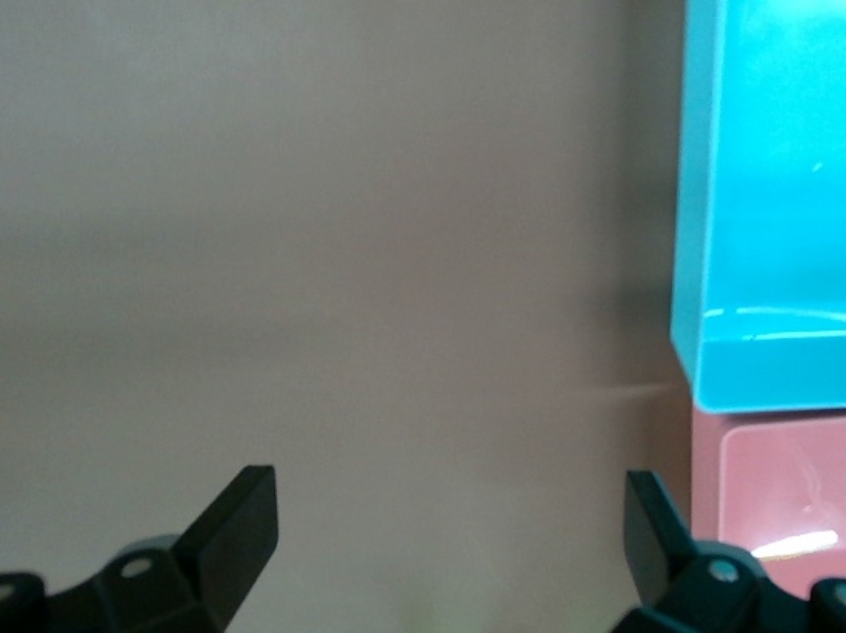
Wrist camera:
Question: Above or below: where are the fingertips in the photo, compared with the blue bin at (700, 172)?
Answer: below

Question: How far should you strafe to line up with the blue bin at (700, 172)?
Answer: 153 mm right

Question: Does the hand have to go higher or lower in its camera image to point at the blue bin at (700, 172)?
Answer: up

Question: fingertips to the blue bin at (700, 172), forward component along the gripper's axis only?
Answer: 254 mm

